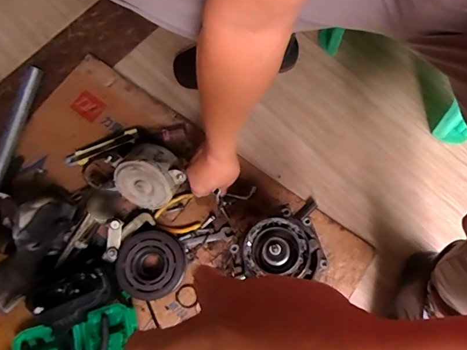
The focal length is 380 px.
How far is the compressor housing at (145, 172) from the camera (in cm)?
63.8
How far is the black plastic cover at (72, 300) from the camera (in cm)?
60.2
